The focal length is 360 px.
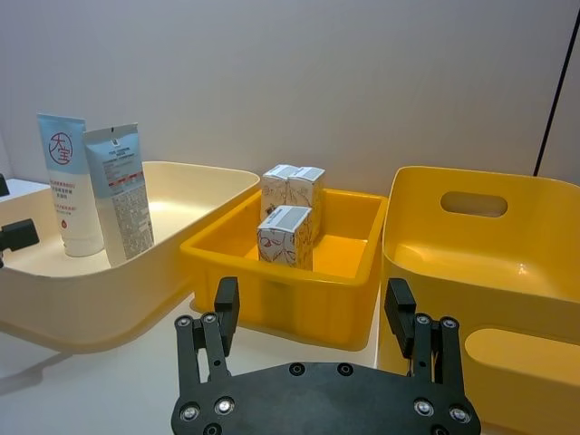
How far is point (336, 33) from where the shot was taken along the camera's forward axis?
458 millimetres

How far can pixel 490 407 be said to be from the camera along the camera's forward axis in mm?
237

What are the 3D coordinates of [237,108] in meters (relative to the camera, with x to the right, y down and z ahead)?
(-0.082, -0.167, 0.544)

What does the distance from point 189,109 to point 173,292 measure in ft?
1.07

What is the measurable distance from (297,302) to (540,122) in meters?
0.36

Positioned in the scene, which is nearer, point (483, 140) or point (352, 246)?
point (483, 140)

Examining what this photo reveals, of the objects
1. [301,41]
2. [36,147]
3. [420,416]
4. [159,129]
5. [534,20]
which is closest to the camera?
[420,416]

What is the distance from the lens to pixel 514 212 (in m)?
0.45

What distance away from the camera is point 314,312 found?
31.6 centimetres

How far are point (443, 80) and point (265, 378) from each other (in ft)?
1.42

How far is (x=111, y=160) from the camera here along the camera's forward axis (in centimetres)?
34.8

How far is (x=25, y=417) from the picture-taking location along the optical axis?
254 mm

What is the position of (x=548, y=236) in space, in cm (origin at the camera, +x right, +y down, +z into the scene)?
(31.4, 2.4, 43.0)

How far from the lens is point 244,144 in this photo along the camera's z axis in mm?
562

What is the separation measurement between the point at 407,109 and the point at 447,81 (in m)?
0.06

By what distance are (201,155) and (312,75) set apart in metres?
0.23

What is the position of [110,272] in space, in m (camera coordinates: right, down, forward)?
(-0.148, 0.045, 0.288)

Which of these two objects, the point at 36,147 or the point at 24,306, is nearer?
the point at 24,306

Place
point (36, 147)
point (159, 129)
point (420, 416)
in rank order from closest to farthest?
point (420, 416)
point (159, 129)
point (36, 147)

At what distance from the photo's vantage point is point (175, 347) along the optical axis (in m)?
0.32

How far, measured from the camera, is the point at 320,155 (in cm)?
52.5

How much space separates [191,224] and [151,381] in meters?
0.15

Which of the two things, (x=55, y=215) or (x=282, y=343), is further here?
(x=55, y=215)
